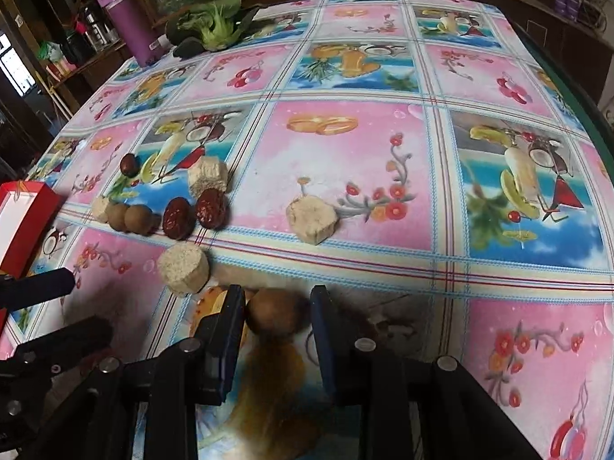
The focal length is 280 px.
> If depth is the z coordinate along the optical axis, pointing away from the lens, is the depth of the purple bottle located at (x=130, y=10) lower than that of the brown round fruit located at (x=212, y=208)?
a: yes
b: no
b
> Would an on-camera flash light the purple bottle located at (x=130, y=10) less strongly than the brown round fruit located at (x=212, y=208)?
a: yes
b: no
a
